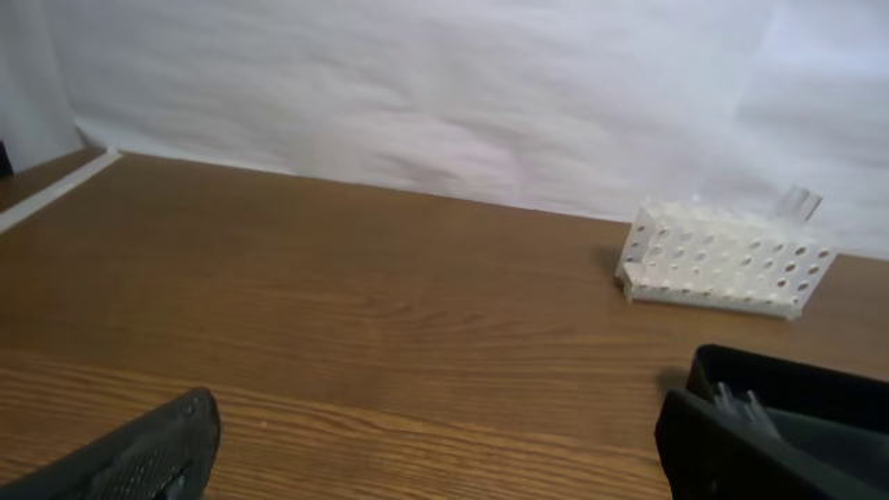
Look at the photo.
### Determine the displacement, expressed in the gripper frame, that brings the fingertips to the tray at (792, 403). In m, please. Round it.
right 0.26 m, down 0.18 m, forward 0.20 m

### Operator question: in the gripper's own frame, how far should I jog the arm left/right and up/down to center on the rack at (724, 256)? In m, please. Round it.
right 0.26 m, down 0.13 m

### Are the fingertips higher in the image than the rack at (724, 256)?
no

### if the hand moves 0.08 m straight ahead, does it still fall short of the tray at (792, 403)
yes

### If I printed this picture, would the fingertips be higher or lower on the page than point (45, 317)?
lower

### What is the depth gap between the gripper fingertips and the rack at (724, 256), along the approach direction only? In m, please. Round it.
0.33 m

